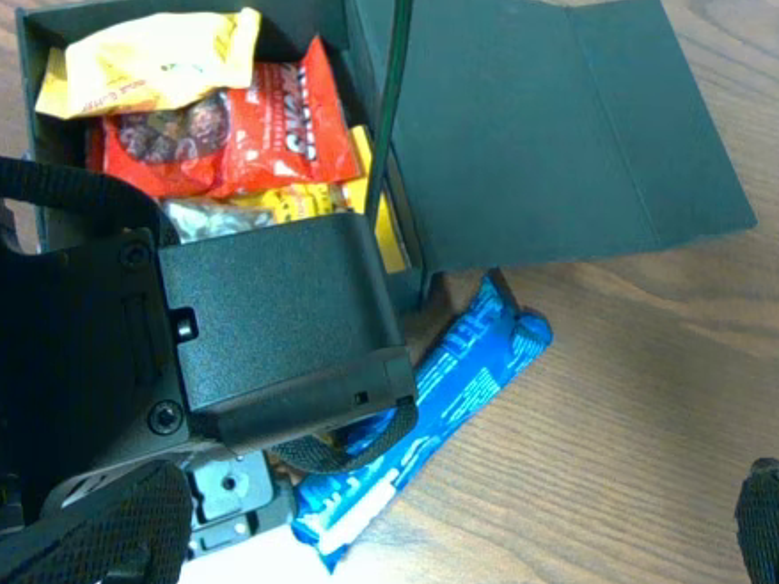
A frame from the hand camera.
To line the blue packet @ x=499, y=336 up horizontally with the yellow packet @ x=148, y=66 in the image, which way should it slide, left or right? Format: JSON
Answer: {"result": "left"}
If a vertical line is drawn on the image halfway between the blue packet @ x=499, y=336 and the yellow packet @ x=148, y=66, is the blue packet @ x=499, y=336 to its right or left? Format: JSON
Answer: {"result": "right"}
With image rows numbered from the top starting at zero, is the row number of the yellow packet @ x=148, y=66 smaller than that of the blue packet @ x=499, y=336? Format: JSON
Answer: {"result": "yes"}
